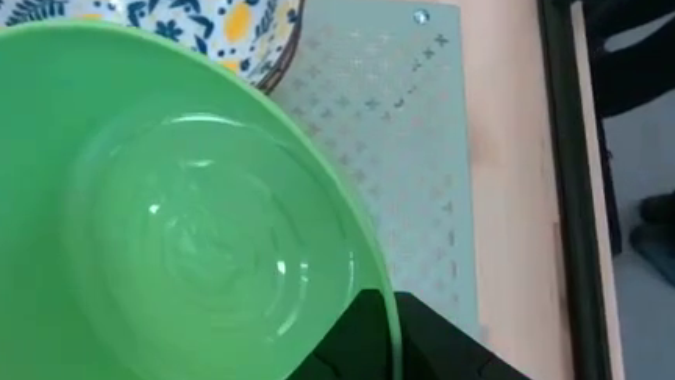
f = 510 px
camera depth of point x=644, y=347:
1238 millimetres
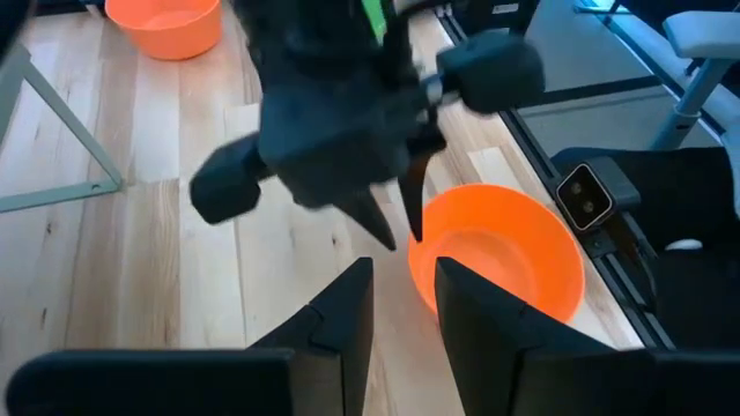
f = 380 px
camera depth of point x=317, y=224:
314 millimetres
